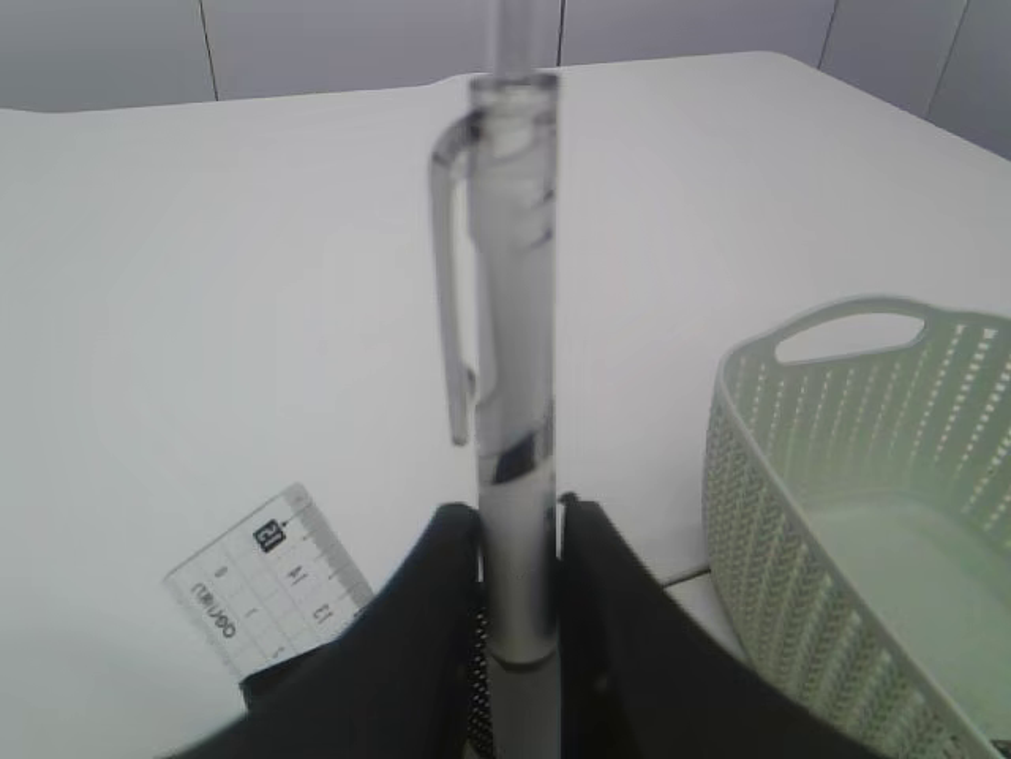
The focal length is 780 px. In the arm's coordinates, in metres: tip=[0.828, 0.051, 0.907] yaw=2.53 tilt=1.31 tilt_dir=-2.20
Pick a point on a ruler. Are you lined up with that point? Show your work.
Ruler: at (272, 589)
Where the gripper would land, going straight down: (521, 558)
Offset right in the image ≈ -0.045 m
Offset up in the image ≈ 0.015 m (as if seen from straight overhead; perspective puts the point's pixel below the landing spot)
Image right, in the arm's axes = (cos(yaw), sin(yaw)) = (cos(2.53), sin(2.53)) = (-0.819, 0.574)
Image up, in the arm's axes = (-sin(yaw), cos(yaw)) = (-0.574, -0.819)
Move = offset right · image right + offset up · image up = -0.045 · (-0.819, 0.574) + 0.015 · (-0.574, -0.819) = (0.028, -0.038) m
Target = tip + move = (0.828, 0.051) + (0.028, -0.038) = (0.856, 0.013) m
Length of the move = √(0.028² + (-0.038)²) = 0.047 m
Lined up (within 0.02 m)? 0.047 ≥ 0.02, so no
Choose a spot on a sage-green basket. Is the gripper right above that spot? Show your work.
Sage-green basket: at (858, 498)
Where the gripper would land, going straight down: (521, 558)
Offset right in the image ≈ 0.162 m
Offset up in the image ≈ 0.164 m
Image right, in the arm's axes = (cos(yaw), sin(yaw)) = (cos(2.53), sin(2.53)) = (-0.819, 0.574)
Image up, in the arm's axes = (-sin(yaw), cos(yaw)) = (-0.574, -0.819)
Move = offset right · image right + offset up · image up = 0.162 · (-0.819, 0.574) + 0.164 · (-0.574, -0.819) = (-0.227, -0.041) m
Target = tip + move = (0.828, 0.051) + (-0.227, -0.041) = (0.601, 0.010) m
Length of the move = √((-0.227)² + (-0.041)²) = 0.231 m
Lined up (within 0.02 m)? 0.231 ≥ 0.02, so no
